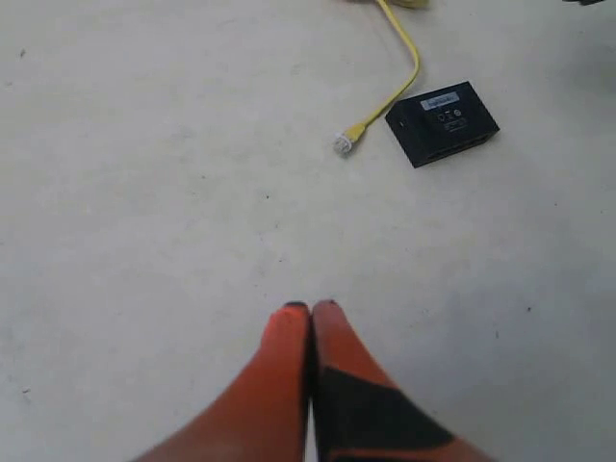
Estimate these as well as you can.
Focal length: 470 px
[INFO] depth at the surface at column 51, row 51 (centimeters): 35.3
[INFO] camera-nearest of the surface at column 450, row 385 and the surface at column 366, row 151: surface at column 450, row 385
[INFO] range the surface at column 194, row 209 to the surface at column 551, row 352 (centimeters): 29.0
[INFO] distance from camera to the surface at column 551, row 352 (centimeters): 36.6
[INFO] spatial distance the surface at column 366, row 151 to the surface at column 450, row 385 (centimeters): 18.9
